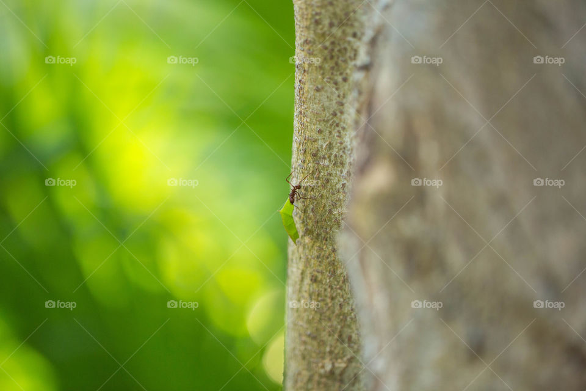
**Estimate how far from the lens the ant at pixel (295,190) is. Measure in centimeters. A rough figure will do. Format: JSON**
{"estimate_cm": 19}

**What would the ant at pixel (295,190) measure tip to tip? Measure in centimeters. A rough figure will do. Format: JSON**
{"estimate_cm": 1}

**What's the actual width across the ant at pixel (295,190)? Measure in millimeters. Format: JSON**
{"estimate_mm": 7}

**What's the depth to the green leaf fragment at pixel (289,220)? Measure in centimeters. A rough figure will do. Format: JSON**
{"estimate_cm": 19}

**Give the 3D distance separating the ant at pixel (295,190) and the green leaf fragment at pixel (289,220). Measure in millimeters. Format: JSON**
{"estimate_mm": 12}

